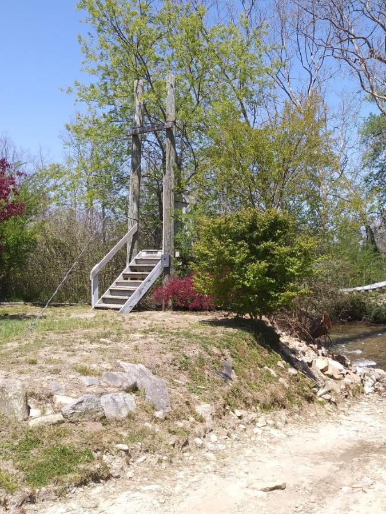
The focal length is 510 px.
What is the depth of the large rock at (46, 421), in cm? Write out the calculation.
Edge pixels: (27, 424), (64, 417)
Actual size ≈ 35.8 cm
Size in the image = √((64 − 27)² + (424 − 417)²) = 38 px
Distance from the camera = focal length × actual size ÷ size in the image = 510 × 35.8 ÷ 38 = 480.5 cm
